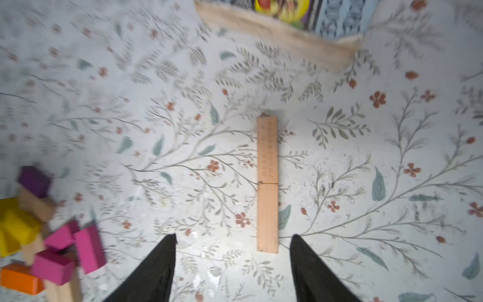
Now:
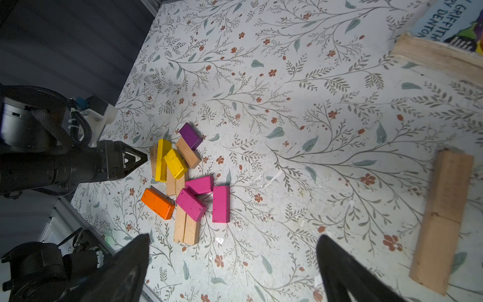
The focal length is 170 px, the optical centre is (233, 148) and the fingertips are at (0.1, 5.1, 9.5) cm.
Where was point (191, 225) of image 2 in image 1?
[63, 289]
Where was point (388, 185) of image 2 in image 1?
[229, 165]
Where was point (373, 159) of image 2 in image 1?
[213, 143]
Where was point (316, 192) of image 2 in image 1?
[176, 196]
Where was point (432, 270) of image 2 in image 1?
[266, 235]
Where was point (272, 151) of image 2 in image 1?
[126, 167]
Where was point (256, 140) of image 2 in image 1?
[108, 159]
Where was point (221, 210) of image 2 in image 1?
[90, 257]
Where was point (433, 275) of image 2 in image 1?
[267, 239]
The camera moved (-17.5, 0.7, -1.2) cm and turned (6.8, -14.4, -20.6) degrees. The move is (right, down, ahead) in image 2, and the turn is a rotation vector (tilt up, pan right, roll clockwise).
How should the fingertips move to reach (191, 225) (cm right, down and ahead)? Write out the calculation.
Same point in image 1: (63, 289)
Lens distortion: small
Corrected for the turn = (63, 289) rotated by (-6.8, 14.4, 20.6) degrees = (90, 235)
Shift in x = 90 - 191 = -101 px
Pixels from centre = 90 - 233 = -143 px
Depth = (focal length * move right - pixels from centre * move ahead) / shift = (170 * (-17.5) - (-143) * (-1.2)) / (-101) = (-2975 - 171.6) / (-101) = -3146.6 / (-101) = 31.2 cm
Right of the camera: about -7.8 cm
Down from the camera: about 13.3 cm
From the fingertips = (right, down, depth) - fingertips = (-7.8, 13.3, 31.2) - (0.1, 5.1, 9.5) = (-7.9, 8.2, 21.7) cm
Between the fingers? no
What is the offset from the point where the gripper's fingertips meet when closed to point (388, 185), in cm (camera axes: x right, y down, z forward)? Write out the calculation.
Same point in image 1: (229, 165)
Lens distortion: small
Corrected for the turn = (229, 165) rotated by (-6.8, 14.4, 20.6) degrees = (262, 191)
Shift in x = 262 - 388 = -126 px
Pixels from centre = 262 - 233 = 29 px
Depth = (focal length * move right - pixels from centre * move ahead) / shift = (170 * (-17.5) - 29 * (-1.2)) / (-126) = (-2975 - (-34.8)) / (-126) = -2940.2 / (-126) = 23.3 cm
Right of the camera: about 21.3 cm
Down from the camera: about 4.8 cm
From the fingertips = (right, down, depth) - fingertips = (21.3, 4.8, 23.3) - (0.1, 5.1, 9.5) = (21.2, -0.3, 13.8) cm
Between the fingers? no
